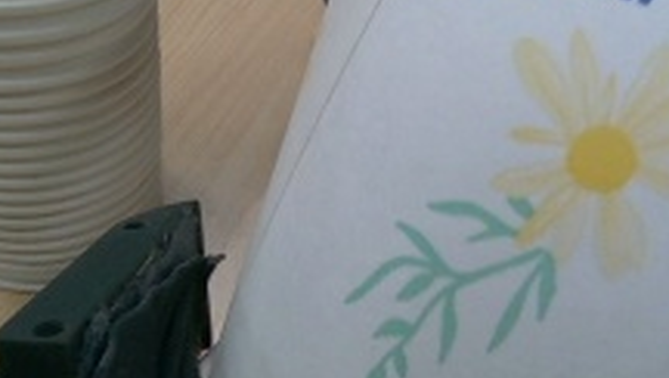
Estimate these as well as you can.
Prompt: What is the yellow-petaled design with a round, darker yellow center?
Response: It is a picture of a daisy-like flower.

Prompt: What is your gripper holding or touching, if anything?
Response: Nothing that I can clearly see.

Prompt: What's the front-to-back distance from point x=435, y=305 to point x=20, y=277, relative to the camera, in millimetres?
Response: Behind point x=435, y=305, at a greater camera distance, sits point x=20, y=277, by 148mm.

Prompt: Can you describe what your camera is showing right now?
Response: A dark gripper finger is in view on a light wood-grain surface, with a ribbed off-white cylindrical object on the left and a white surface decorated with a yellow flower and green leaves on the right.

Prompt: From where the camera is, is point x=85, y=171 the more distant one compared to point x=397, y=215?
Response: Yes.

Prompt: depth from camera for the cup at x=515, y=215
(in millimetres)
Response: The cup at x=515, y=215 sits 62mm from the camera.

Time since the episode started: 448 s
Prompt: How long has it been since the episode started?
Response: It has been 448 s since the episode started.

